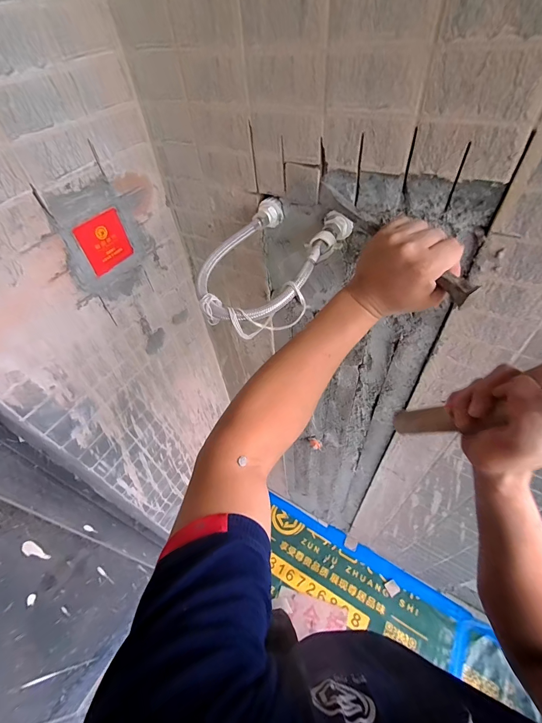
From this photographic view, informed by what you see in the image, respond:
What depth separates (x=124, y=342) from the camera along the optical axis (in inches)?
23.54

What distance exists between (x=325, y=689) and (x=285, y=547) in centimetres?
130.6

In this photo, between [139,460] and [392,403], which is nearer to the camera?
[392,403]

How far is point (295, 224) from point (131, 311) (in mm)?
336

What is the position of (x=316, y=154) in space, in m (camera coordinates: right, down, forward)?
(0.056, -0.253, 0.386)

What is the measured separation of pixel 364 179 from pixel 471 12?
151 millimetres

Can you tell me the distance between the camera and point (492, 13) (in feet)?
0.807

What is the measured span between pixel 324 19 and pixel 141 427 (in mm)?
723

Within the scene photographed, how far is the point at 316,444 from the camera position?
3.108ft

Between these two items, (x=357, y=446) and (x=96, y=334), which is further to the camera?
(x=357, y=446)

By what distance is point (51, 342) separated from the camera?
1.566ft

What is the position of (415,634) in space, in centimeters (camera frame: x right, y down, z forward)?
(54.4, 102.8, 119.3)

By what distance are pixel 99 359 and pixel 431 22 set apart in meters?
0.600

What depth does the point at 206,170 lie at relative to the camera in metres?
0.478

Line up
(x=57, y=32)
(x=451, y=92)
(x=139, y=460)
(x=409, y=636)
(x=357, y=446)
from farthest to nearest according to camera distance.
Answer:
(x=409, y=636)
(x=357, y=446)
(x=139, y=460)
(x=57, y=32)
(x=451, y=92)

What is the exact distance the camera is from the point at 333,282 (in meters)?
0.513

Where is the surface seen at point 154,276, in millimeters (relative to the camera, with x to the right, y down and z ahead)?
(-223, -163, 606)

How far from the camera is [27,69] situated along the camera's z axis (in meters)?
0.350

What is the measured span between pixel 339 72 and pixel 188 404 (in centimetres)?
73.4

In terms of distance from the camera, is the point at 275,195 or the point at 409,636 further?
the point at 409,636

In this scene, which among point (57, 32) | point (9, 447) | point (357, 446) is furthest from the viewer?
point (357, 446)

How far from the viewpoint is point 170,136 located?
475mm

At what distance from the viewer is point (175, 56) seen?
388mm
